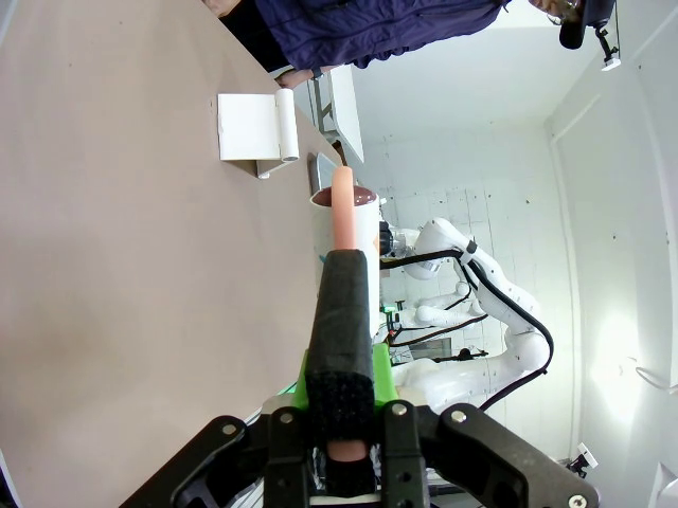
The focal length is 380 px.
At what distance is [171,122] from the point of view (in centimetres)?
38.1

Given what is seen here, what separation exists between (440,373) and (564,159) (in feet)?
10.38

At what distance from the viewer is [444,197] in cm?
404.7

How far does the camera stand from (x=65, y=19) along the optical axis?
0.683 ft

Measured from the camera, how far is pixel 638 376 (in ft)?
6.79

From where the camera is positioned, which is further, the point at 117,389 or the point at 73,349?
the point at 117,389

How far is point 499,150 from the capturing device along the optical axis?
3.80m

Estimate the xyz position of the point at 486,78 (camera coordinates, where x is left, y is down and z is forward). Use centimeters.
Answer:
(-121.6, -169.4, 287.8)

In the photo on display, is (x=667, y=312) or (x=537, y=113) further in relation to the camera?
(x=537, y=113)

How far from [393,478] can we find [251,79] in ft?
2.24

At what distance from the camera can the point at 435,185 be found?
4079 mm

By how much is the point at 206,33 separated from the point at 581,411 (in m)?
4.19

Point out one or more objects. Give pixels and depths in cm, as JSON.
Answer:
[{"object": "black-sleeved pink rod", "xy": [345, 212], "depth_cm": 15.9}]

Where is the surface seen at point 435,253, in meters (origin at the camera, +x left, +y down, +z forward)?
(-0.225, -0.052, 0.944)

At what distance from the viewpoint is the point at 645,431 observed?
1.89 meters

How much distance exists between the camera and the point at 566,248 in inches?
139.61

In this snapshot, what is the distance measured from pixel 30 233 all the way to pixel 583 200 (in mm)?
3624

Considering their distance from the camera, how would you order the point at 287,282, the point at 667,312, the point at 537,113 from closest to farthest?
the point at 287,282 < the point at 667,312 < the point at 537,113
